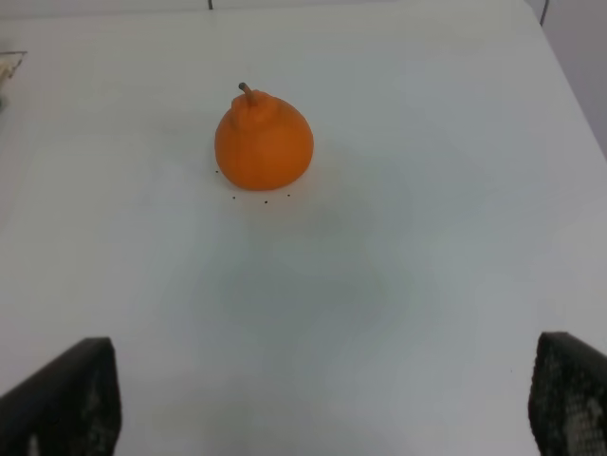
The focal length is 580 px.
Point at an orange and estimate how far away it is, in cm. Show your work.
Pixel: (264, 142)
Edges: (220, 123), (308, 167)
Size in the image = sqrt((308 - 220)^2 + (167 - 123)^2) = 98 px
Physical size ≈ 8.3 cm
Depth = focal length * physical size / size in the image = 580 * 8.3 / 98 = 49.1 cm
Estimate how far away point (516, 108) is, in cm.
59.3
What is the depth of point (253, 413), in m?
0.381
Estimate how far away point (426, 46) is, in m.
0.674
